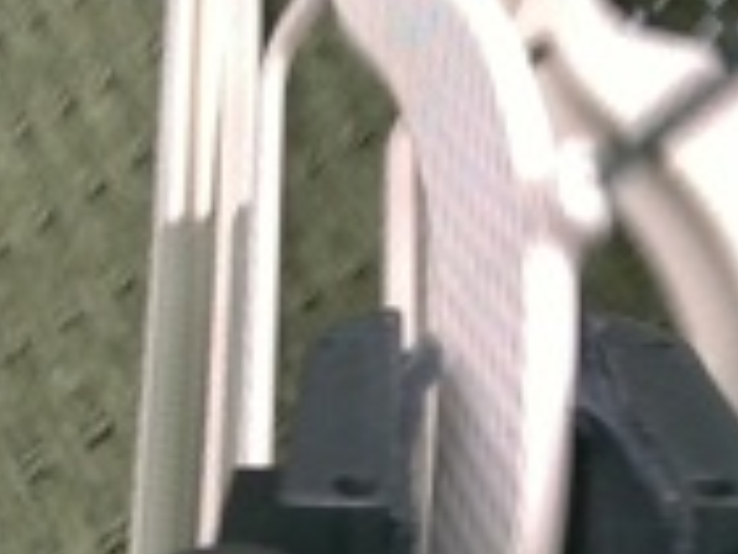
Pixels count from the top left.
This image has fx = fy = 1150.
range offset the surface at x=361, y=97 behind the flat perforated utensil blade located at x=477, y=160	15.7 cm.
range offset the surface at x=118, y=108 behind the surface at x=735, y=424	18.1 cm.
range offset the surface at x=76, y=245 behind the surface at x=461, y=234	14.6 cm.
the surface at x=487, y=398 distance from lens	9.4 cm.
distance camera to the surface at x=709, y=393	8.9 cm.
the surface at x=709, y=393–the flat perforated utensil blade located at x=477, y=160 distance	2.9 cm.
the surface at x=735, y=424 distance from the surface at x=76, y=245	18.9 cm.
